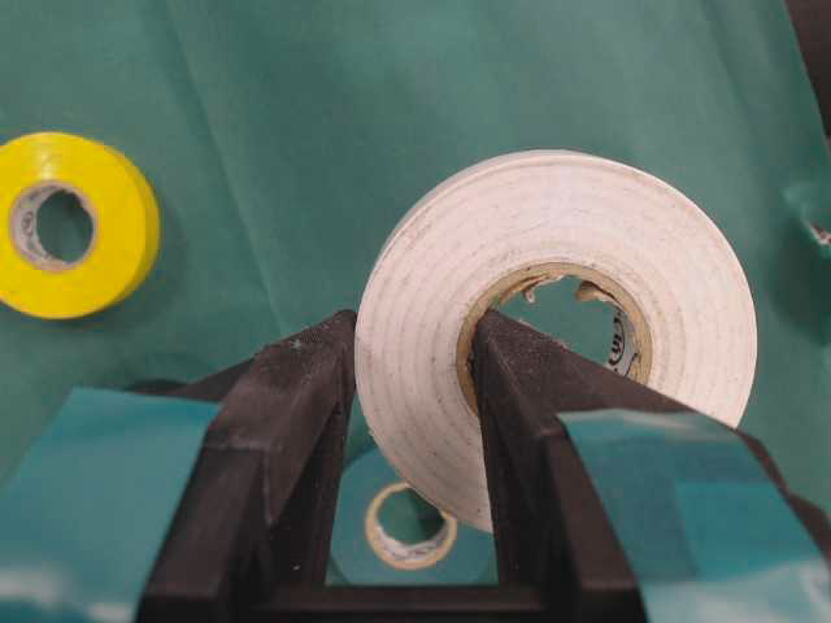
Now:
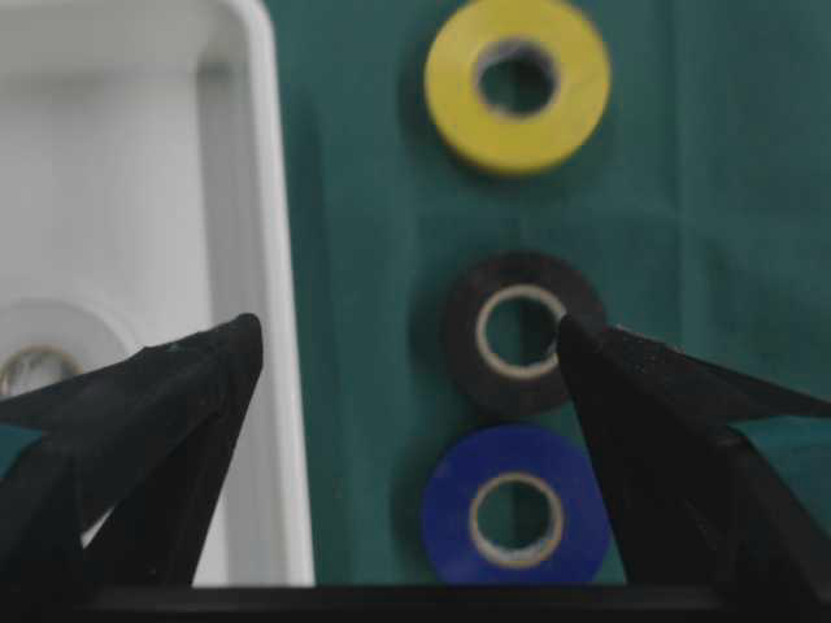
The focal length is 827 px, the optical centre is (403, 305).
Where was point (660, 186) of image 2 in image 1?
[241, 272]
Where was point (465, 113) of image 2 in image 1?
[18, 275]
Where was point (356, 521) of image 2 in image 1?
out of view
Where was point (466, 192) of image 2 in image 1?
[64, 336]
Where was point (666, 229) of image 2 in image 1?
[260, 312]
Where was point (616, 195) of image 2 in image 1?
[203, 294]
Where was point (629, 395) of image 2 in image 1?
on the gripper
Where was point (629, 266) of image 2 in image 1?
[237, 358]
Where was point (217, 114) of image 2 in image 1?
out of view
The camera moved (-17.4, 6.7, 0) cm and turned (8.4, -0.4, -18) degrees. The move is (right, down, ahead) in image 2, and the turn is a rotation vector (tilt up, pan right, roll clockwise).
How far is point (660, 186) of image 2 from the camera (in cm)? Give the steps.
Same point in image 1: (241, 272)
Lens distortion: small
Corrected for the turn = (241, 272) rotated by (-8.4, 0.4, 18) degrees = (246, 344)
Shift in x = 246 - 660 = -414 px
Pixels from centre = 246 - 403 = -157 px
Depth = (focal length * move right - pixels from centre * move ahead) / shift = (827 * (-17.4) - (-157) * 0) / (-414) = (-14389.8 - 0) / (-414) = -14389.8 / (-414) = 34.8 cm
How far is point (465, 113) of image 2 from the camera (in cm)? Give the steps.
Same point in image 1: (18, 275)
Lens distortion: small
Corrected for the turn = (18, 275) rotated by (-8.4, 0.4, 18) degrees = (36, 278)
Shift in x = 36 - 465 = -429 px
Pixels from centre = 36 - 403 = -367 px
Depth = (focal length * move right - pixels from centre * move ahead) / shift = (827 * (-17.4) - (-367) * 0) / (-429) = (-14389.8 - 0) / (-429) = -14389.8 / (-429) = 33.5 cm
